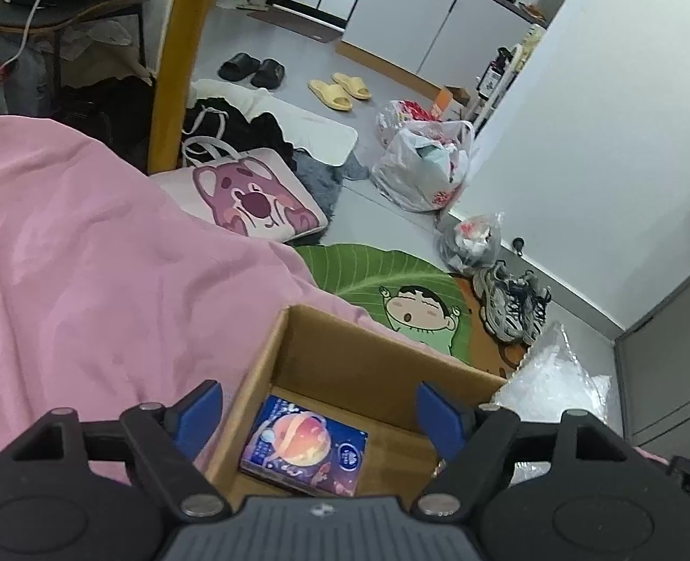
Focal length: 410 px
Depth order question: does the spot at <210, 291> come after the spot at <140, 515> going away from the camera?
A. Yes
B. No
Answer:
A
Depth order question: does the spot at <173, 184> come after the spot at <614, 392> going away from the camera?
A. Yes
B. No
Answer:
B
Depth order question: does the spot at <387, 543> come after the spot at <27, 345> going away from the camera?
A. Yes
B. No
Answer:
B
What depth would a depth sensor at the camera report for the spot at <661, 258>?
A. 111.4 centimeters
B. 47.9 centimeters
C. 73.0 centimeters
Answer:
A
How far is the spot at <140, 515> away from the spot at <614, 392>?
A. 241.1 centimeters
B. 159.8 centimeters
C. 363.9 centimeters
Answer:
B
